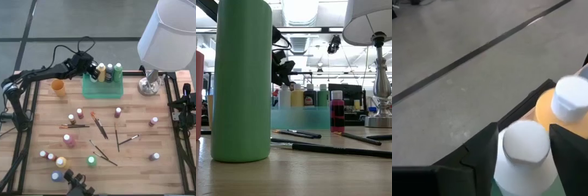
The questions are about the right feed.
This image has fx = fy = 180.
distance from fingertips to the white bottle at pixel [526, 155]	1.9 cm
